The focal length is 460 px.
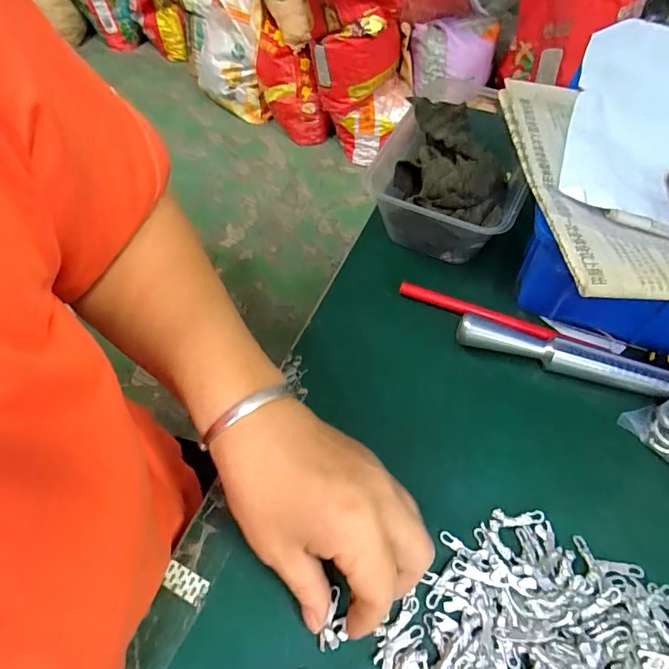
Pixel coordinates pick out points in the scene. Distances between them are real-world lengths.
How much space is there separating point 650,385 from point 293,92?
5.047 feet

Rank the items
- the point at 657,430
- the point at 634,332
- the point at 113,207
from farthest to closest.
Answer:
the point at 634,332
the point at 657,430
the point at 113,207

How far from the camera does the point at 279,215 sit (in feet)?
4.63

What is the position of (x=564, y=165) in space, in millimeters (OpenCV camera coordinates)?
(140, -103, 281)

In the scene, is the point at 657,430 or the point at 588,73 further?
the point at 588,73

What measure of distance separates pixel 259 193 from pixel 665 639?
147.5 centimetres

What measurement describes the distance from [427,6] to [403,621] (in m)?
1.67

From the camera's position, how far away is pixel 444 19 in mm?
1414

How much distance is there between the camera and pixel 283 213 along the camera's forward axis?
1.43 metres

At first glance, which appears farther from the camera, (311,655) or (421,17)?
(421,17)

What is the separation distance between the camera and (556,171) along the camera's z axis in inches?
10.98

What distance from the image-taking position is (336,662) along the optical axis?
0.751ft

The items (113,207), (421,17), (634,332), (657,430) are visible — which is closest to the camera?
(113,207)

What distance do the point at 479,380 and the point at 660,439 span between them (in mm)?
110

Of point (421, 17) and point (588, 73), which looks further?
point (421, 17)

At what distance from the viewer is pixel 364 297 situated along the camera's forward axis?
0.35 m

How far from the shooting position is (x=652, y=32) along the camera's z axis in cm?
34.8

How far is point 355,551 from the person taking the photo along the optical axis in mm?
196

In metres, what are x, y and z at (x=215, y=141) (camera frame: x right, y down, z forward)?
(-0.448, -0.724, 1.733)

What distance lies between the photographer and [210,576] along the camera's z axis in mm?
252

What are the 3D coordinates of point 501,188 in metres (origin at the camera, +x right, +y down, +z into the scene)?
(0.129, -0.113, 0.356)

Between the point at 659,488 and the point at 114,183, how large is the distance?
0.34 meters

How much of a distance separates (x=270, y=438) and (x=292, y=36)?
1636mm
